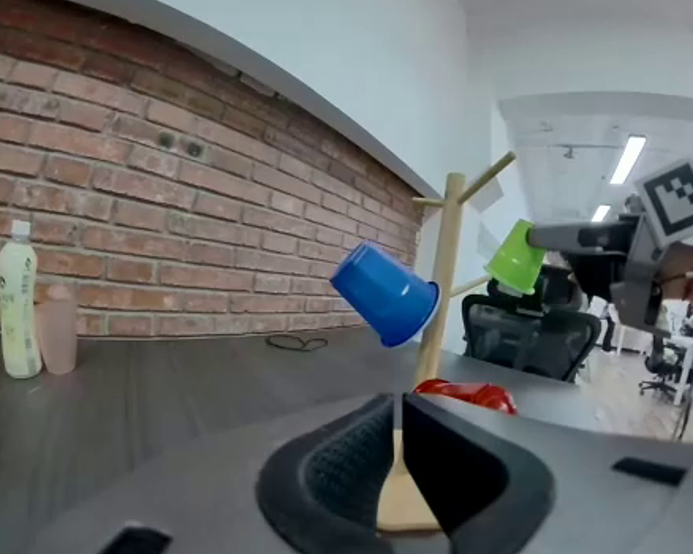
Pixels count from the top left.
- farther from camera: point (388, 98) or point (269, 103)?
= point (388, 98)
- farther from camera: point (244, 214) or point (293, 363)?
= point (244, 214)
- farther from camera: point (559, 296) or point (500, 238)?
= point (500, 238)
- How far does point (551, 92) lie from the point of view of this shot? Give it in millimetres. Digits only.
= 815
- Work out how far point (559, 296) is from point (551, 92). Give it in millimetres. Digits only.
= 1215
